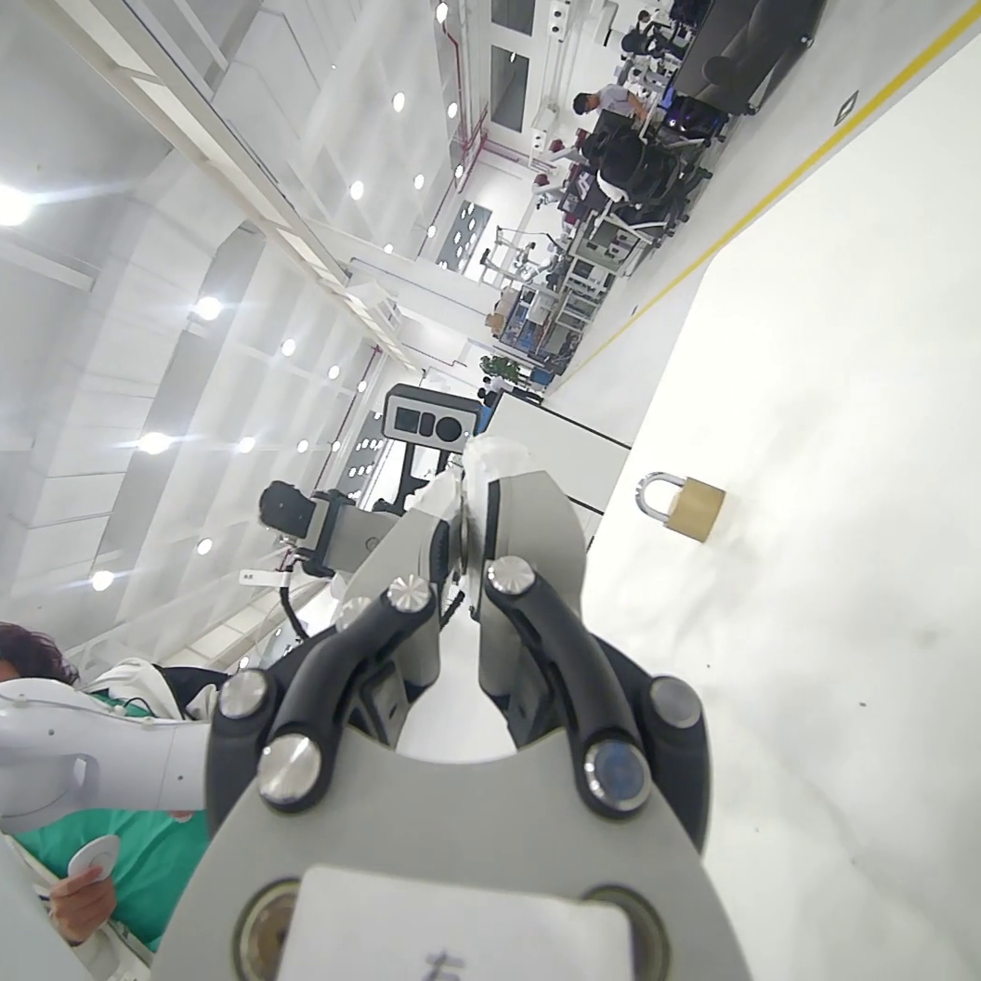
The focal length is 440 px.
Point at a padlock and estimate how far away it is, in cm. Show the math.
Pixel: (696, 505)
Edge pixels: (666, 527), (686, 479)
Span in the image = √((686 − 666)² + (527 − 479)²) = 52 px
Real span ≈ 4.1 cm
Distance from the camera = focal length × real span ÷ span in the image = 440 × 4.1 ÷ 52 = 34.7 cm
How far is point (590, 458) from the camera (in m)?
2.337
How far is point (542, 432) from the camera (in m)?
2.349
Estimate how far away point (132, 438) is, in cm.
376.0
